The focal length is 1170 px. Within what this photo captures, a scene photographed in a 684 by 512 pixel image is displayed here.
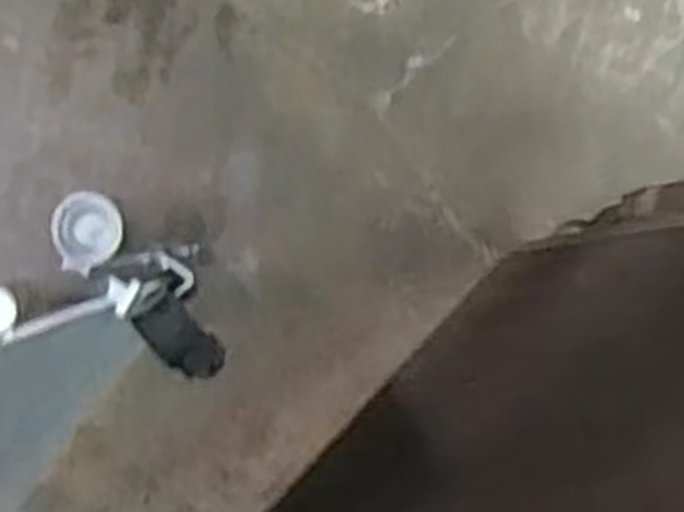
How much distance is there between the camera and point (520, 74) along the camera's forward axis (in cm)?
97.8

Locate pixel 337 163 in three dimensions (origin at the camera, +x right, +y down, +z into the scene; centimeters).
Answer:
(-0.4, -7.8, 98.7)

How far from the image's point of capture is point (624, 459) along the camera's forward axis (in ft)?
1.86

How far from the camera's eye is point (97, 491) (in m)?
1.00

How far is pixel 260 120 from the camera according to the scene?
97.9cm

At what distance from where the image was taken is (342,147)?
3.228 ft

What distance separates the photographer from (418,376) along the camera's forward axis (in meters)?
0.89

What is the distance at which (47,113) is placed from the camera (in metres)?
0.97

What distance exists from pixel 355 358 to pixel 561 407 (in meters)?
0.40

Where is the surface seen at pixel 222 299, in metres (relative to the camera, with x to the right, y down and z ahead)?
(-0.101, 0.037, 0.991)

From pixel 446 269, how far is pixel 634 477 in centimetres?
44.9

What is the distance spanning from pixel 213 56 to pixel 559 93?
0.29 meters

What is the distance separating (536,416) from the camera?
630 millimetres

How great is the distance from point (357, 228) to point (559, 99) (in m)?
0.20

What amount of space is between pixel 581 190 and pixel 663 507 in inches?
19.25

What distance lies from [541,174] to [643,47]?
5.41 inches

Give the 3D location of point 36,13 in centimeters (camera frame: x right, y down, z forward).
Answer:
(-25.1, -20.0, 95.8)

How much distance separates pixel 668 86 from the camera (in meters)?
0.99
